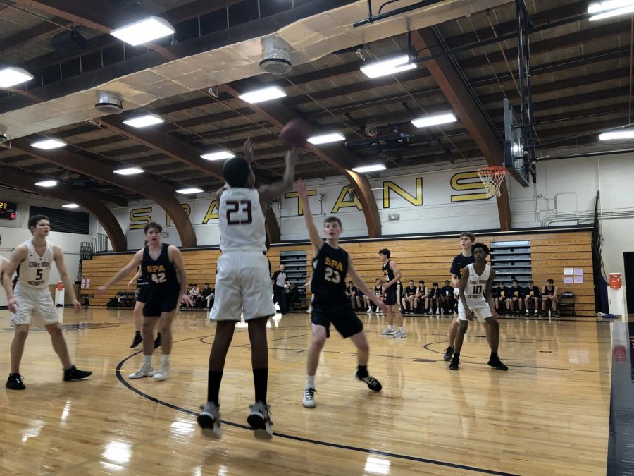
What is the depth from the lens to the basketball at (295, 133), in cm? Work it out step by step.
Edges: (279, 133), (309, 133)
Physical span across the line of sight ≈ 21.8 cm
Apparent span = 309 - 279 = 30 px
Focal length ≈ 470 px
Distance = focal length · physical span / apparent span = 470 · 21.8 / 30 = 341.5 cm
